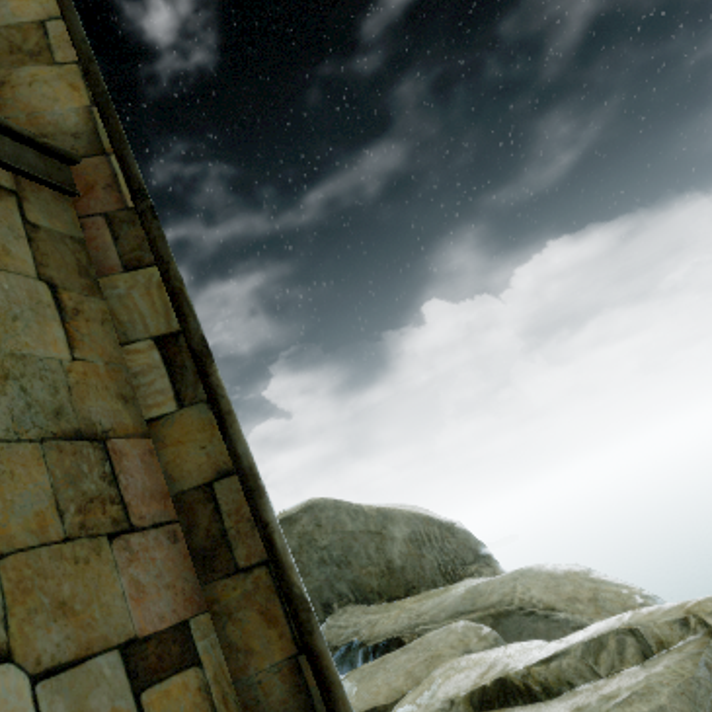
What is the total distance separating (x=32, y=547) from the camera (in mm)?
2080

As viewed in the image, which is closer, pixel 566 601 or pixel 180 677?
pixel 180 677

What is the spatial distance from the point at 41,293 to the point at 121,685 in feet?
5.63

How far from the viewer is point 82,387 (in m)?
2.70

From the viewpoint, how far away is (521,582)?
7729mm

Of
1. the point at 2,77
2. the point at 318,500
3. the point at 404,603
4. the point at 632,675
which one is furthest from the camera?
the point at 318,500

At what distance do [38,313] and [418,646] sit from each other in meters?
5.39

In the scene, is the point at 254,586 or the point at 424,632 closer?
the point at 254,586

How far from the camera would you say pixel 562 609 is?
7140 mm

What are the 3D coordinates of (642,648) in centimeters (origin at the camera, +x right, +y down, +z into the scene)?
(119, 125, 293)

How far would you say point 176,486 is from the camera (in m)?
2.88

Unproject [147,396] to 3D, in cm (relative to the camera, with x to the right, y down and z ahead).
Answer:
(-106, 21, 302)

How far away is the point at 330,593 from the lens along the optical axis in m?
10.3

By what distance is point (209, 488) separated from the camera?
9.62 ft

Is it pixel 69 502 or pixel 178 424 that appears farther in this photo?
pixel 178 424

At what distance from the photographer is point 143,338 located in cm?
315

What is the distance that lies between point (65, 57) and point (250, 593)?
3505mm

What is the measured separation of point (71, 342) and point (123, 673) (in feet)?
4.72

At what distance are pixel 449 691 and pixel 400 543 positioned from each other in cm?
777

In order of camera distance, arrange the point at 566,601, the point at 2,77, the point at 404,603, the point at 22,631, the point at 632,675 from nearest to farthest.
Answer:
the point at 22,631 < the point at 632,675 < the point at 2,77 < the point at 566,601 < the point at 404,603

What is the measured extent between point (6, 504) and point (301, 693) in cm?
148

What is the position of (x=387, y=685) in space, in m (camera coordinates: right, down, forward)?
(0.24, 3.04, 5.99)

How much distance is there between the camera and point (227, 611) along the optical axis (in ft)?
8.96
